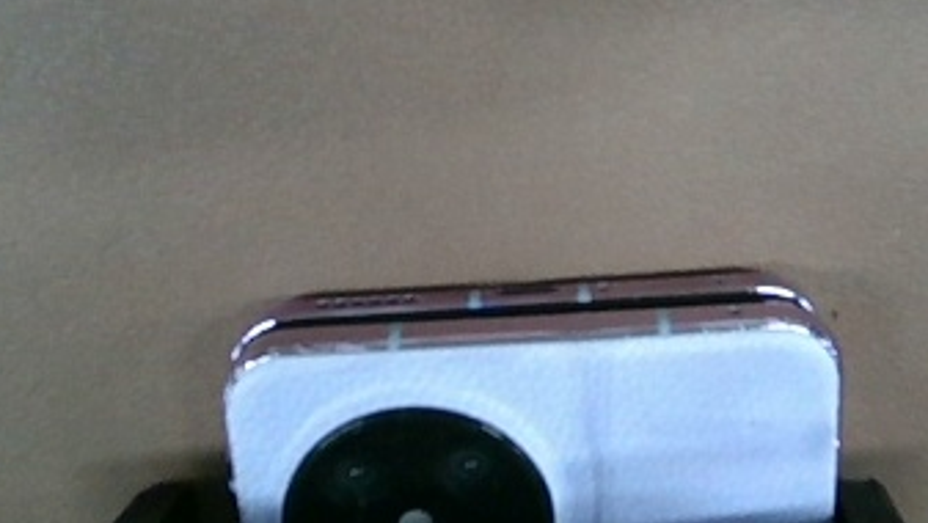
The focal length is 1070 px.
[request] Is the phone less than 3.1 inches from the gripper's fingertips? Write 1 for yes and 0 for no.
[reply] 1
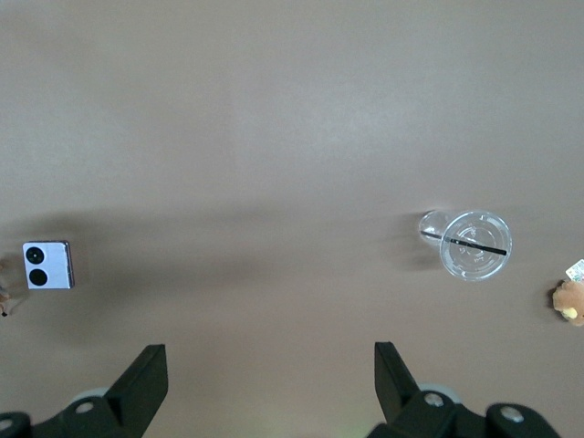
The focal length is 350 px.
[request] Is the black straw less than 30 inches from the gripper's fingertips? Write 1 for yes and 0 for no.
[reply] 1
